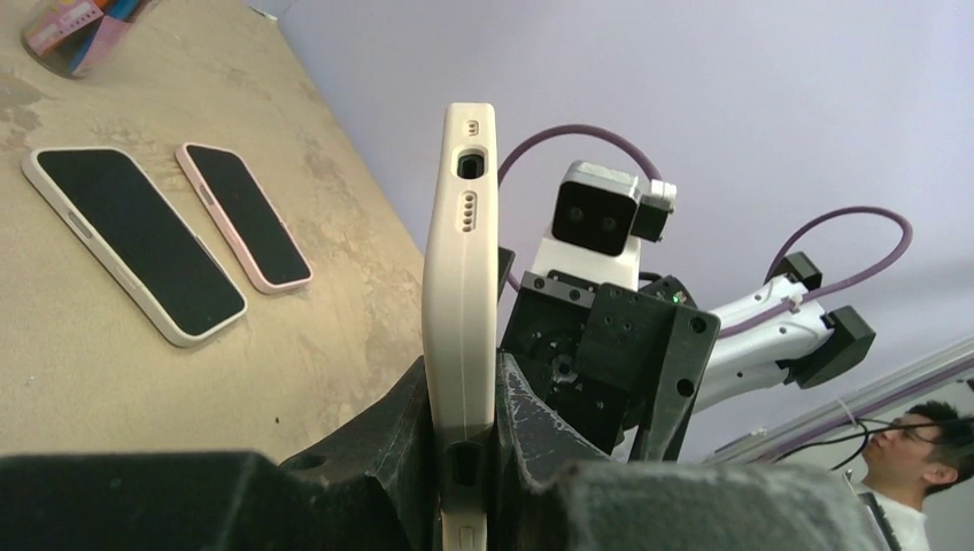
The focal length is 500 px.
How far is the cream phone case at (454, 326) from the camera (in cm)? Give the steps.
Actual span: about 1.2 cm
Endpoints: (423, 326), (496, 327)
Apparent span = sqrt((496 - 423)^2 + (327 - 326)^2) = 73 px
Depth = focal length * actual span / apparent span = 500 * 1.2 / 73 = 8.2 cm
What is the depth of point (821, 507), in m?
0.03
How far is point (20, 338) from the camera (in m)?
0.25
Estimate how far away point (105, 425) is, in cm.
25.9
